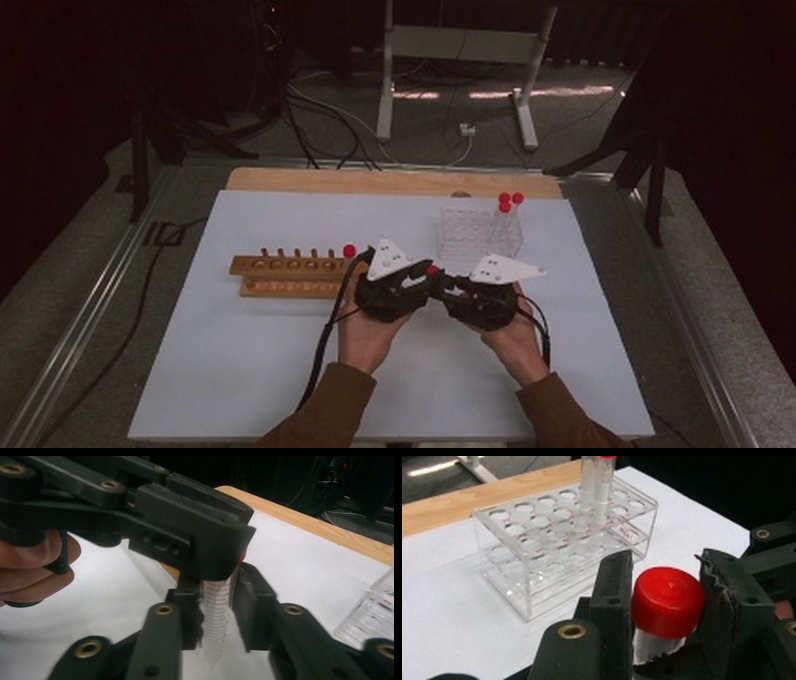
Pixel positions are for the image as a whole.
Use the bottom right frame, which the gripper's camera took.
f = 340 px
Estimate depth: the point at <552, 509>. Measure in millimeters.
Maybe 313 millimeters.
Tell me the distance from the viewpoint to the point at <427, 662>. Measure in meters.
I'd estimate 0.265 meters.
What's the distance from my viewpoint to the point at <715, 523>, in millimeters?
Maybe 456 millimeters.
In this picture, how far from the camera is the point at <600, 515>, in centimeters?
Looks like 31.6 centimeters.
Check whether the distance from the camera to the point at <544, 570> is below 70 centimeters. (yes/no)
yes
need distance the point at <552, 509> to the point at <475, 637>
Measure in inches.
Somewhere around 5.0 inches.
